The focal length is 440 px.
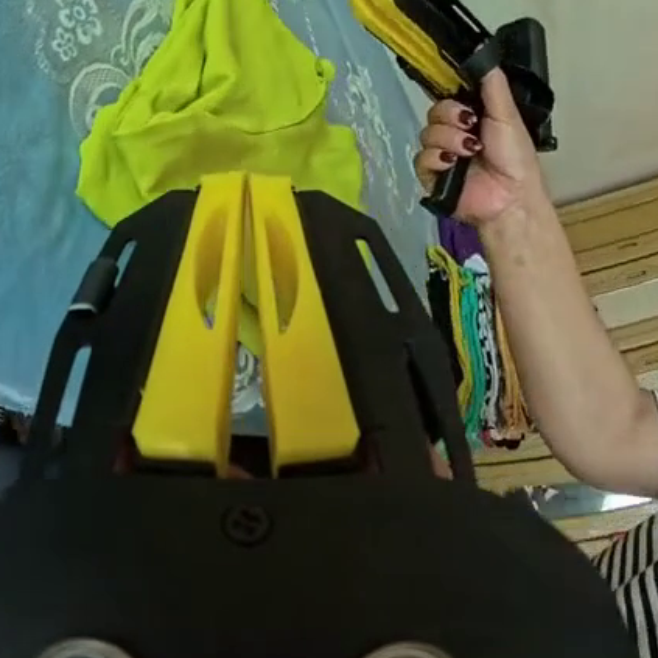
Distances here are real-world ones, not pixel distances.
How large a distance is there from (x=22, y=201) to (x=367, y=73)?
2.817 ft

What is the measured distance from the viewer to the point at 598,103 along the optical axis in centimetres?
133.2

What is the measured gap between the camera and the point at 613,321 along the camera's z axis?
176.6 cm

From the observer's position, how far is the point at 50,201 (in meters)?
0.175

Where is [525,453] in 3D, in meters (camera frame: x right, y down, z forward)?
(0.837, 0.565, 1.822)

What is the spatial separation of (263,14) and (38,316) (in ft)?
1.048

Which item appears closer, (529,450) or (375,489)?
(375,489)

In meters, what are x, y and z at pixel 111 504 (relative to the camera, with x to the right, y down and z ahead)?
(-0.028, 0.026, 0.054)

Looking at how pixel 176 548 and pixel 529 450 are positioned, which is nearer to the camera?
pixel 176 548

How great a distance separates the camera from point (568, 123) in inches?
56.68

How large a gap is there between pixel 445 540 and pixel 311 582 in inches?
0.73

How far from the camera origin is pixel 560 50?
1105 mm

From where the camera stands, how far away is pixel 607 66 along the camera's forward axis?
3.801 feet

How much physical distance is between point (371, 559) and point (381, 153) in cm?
86.4

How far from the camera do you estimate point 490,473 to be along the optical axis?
1905mm

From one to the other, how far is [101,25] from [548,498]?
235.9cm

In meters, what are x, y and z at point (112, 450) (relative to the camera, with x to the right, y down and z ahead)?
(-0.033, 0.021, 0.064)

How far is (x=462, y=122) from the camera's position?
288mm

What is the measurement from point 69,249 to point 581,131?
1.858 m

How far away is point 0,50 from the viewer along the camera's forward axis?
0.139 meters
